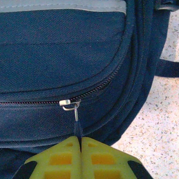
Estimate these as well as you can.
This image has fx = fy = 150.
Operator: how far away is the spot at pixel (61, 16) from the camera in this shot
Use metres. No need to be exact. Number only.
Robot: 0.10
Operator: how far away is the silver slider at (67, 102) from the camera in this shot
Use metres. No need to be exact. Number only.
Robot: 0.10
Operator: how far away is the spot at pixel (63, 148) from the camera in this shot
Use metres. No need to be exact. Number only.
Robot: 0.07
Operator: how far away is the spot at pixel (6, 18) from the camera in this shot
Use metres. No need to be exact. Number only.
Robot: 0.10
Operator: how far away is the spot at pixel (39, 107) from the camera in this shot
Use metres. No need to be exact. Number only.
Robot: 0.10
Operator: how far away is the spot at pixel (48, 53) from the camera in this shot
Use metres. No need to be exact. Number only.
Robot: 0.10
